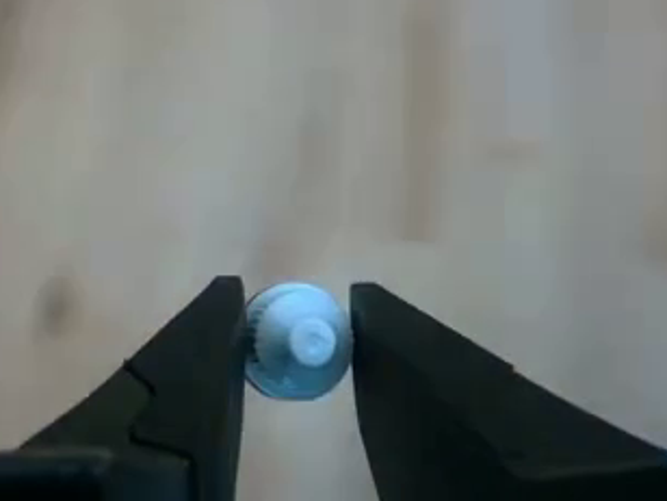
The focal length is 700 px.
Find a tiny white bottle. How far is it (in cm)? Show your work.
Pixel: (291, 345)
Endpoints: (298, 283), (298, 400)
Apparent size = 400 - 283 = 117 px
Actual size ~ 1.6 cm
Distance = focal length * actual size / apparent size = 700 * 1.6 / 117 = 9.6 cm
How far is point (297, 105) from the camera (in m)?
0.259
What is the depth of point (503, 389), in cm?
7.0
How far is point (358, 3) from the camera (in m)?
0.276
